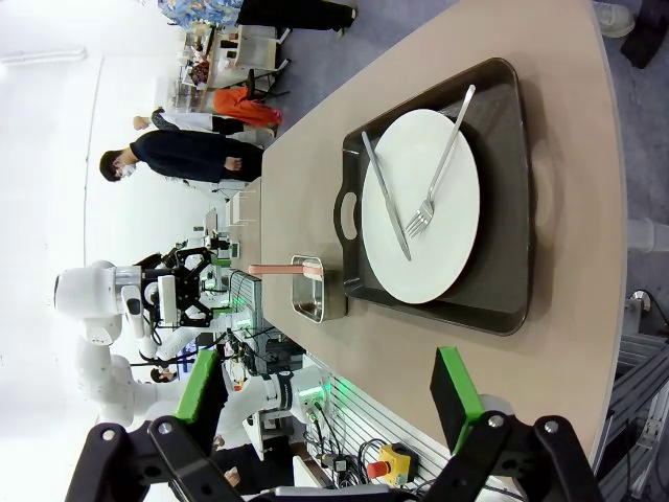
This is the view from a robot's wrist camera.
Estimate how far from the lens point <407, 301> is. (Unit: meters) A rough figure will do. Answer in JSON.
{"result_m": 0.5}
Along the viewing direction, how far away is point <48, 194> in meters? A rough figure will do. Answer in JSON.
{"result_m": 3.5}
I want to know how far point <88, 18> is from the camera. (Unit: meters) A rough figure will do. Answer in JSON.
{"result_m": 3.0}
Do you think point <49, 69> or point <263, 358> is closer to the camera? Answer in JSON.
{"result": "point <263, 358>"}
If I'm looking through this camera, how far away is point <538, 145> in meters? A rough figure will do. Answer in JSON.
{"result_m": 0.3}
Report the point-to-point distance between point <49, 69> and point <407, 301>. (Unit: meters) A rough figure will do. Answer in JSON.
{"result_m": 5.3}
What's the z-distance of point <59, 198> from the camera in meters? A rough figure will do. Answer in JSON.
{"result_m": 3.6}
